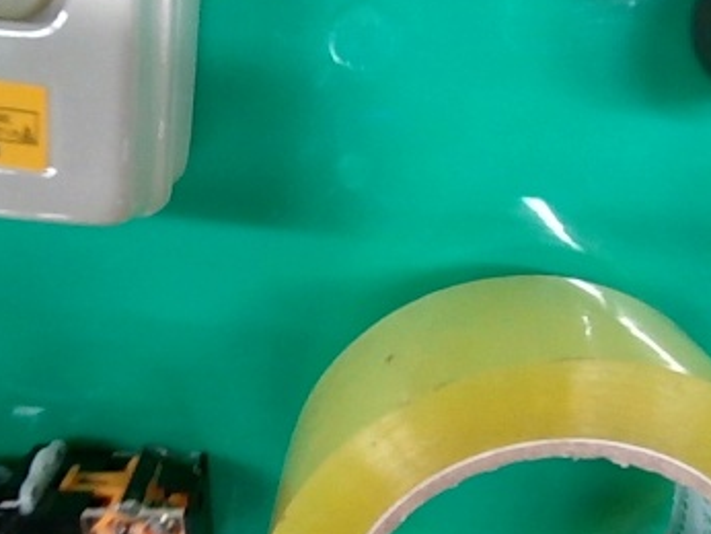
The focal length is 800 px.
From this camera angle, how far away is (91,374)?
0.199 meters

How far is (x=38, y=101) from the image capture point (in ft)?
0.426

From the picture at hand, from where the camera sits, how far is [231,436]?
20.3cm

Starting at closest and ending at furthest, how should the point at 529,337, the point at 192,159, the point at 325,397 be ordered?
the point at 529,337 < the point at 325,397 < the point at 192,159

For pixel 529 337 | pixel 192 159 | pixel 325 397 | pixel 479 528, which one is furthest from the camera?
pixel 479 528

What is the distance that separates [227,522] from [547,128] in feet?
0.428

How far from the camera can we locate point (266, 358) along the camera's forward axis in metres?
0.196

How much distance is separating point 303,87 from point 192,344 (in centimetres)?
6.8

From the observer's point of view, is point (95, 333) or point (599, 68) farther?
point (95, 333)

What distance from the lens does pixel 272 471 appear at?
20.6cm

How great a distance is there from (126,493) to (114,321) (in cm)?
4.2

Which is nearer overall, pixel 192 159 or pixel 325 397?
pixel 325 397

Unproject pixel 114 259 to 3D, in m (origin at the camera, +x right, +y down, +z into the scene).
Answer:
(-0.058, -0.002, 0.190)

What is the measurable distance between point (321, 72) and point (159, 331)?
74 millimetres

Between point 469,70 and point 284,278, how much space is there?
63 millimetres

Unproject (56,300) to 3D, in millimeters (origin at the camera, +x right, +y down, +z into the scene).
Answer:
(-73, 8, 194)

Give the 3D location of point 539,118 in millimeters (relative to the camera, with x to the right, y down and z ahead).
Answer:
(41, -33, 178)

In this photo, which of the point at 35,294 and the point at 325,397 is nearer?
the point at 325,397

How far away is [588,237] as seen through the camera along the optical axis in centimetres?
18.5

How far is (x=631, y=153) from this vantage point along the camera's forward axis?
0.179 meters

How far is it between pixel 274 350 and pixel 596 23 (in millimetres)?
104

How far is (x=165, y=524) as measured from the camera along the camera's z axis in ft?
0.594

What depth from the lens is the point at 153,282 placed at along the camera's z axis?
0.191m
